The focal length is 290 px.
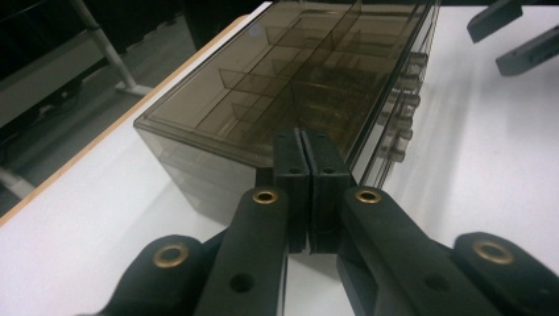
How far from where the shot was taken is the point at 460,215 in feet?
0.673

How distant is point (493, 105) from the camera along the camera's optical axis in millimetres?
271

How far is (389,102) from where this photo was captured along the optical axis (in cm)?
16.3

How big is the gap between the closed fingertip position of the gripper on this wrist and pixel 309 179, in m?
0.028

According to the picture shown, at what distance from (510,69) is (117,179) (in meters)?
0.364

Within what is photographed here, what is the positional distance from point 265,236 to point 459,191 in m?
0.211

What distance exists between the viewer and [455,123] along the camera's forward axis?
0.869 ft

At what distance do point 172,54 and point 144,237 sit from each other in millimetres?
2118

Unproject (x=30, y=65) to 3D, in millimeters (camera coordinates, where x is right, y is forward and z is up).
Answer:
(-1185, 1353, 444)

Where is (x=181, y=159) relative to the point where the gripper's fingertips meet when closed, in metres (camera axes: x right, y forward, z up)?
(-0.069, 0.061, 0.001)

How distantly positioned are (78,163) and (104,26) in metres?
2.172

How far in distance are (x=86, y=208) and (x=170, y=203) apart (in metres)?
0.087

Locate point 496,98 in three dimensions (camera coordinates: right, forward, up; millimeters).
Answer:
(212, 277, 59)

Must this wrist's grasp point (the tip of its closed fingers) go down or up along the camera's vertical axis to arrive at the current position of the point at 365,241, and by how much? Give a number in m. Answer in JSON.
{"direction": "down", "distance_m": 0.017}

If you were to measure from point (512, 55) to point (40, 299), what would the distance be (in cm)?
40.6

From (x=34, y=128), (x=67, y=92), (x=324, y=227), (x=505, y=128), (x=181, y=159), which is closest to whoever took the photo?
(x=324, y=227)

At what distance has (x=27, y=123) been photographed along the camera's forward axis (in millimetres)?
1687

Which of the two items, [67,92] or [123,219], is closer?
[123,219]

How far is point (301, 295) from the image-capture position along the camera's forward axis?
0.187m

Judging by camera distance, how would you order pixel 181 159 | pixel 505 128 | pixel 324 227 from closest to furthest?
pixel 324 227 → pixel 181 159 → pixel 505 128

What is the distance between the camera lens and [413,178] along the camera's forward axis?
23.2 cm

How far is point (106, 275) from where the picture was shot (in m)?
0.219

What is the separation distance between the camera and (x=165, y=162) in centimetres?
19.1

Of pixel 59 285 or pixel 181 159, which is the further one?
pixel 59 285

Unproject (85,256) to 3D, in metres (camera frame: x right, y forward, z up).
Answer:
(-0.161, 0.234, -0.081)

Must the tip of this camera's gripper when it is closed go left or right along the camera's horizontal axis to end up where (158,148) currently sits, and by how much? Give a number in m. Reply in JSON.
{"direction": "left", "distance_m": 0.084}
